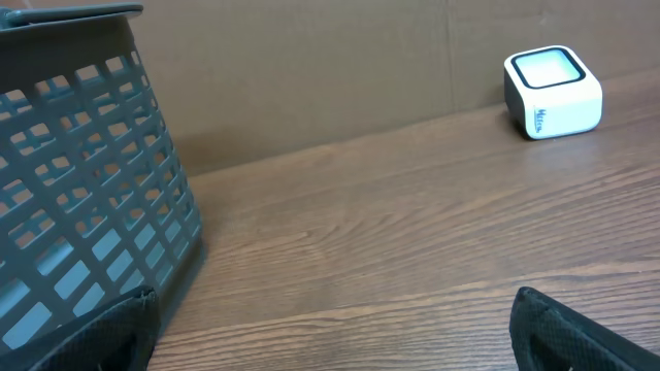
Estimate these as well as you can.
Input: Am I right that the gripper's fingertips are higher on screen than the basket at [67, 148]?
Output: no
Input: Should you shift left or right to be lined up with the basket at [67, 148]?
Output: left
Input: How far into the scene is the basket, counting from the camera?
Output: approx. 9.2 inches
